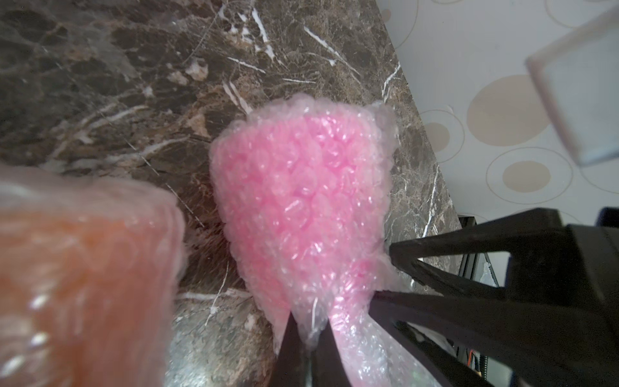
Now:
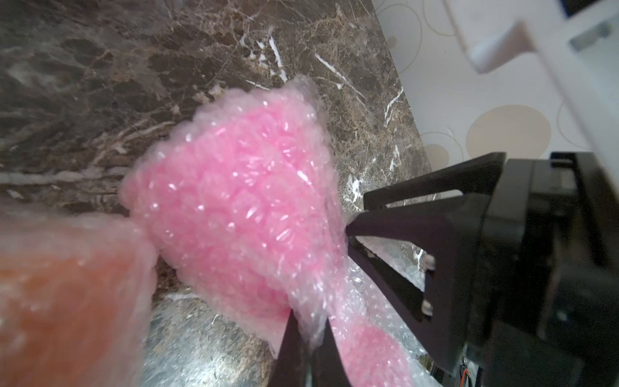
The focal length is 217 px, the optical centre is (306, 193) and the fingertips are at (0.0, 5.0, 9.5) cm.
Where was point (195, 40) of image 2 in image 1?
[166, 12]
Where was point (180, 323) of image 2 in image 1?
[171, 326]
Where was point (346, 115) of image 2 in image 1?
[340, 94]
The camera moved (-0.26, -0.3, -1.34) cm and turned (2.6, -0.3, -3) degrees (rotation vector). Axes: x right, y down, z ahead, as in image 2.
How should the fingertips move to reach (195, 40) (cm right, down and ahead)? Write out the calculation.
Same point in image 1: (166, 12)
Lens distortion: small
With the camera's turn undone = (166, 12) rotated by (-2.6, 0.3, 3) degrees = (182, 22)
Disparity in y = 22 - 40 = -18 px
Pixels from centre = 22 - 193 = -171 px
Depth = (focal length × move down - pixels from centre × move ahead) / disparity = (217 × (-0.3) - (-171) × (-1.34)) / (-18) = (-65.1 - 229.14) / (-18) = -294.24 / (-18) = 16.3 cm
Right of the camera ≈ -8.3 cm
Down from the camera ≈ -10.8 cm
From the fingertips = (right, down, depth) - fingertips = (-8.3, -10.8, 16.3) - (0.0, 5.0, 9.5) = (-8.3, -15.8, 6.8) cm
Between the fingers? no
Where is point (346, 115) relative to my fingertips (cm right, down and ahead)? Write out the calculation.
Same point in image 1: (340, 94)
Lens distortion: small
With the camera's turn undone = (340, 94) rotated by (-2.6, 0.3, 3) degrees = (345, 107)
Disparity in y = 107 - 115 = -8 px, too small to triangulate
Depth by eye ≈ 25.1 cm
Right of the camera ≈ 4.6 cm
Down from the camera ≈ -8.4 cm
From the fingertips = (right, down, depth) - fingertips = (4.6, -8.4, 25.1) - (0.0, 5.0, 9.5) = (4.6, -13.4, 15.6) cm
Between the fingers? no
